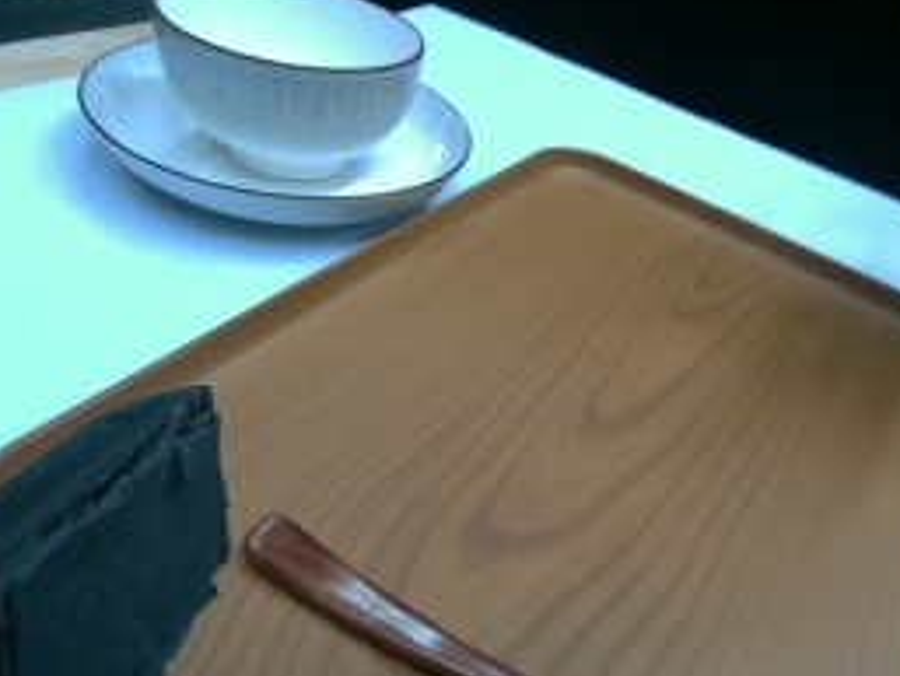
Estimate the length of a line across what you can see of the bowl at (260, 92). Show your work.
Real span ≈ 10.4 cm
Opposite edges: (166, 77), (418, 77)
Span in pixels = 418 − 166 = 252 px
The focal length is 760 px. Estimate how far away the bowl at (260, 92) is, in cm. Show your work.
Depth = focal length × real span ÷ span in pixels = 760 × 10.4 ÷ 252 = 31.4 cm
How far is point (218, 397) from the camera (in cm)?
25.3
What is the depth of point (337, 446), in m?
0.249
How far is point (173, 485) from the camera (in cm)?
7.6
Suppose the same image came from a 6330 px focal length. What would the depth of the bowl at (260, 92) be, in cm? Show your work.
Depth = focal length × real span ÷ span in pixels = 6330 × 10.4 ÷ 252 = 261.2 cm
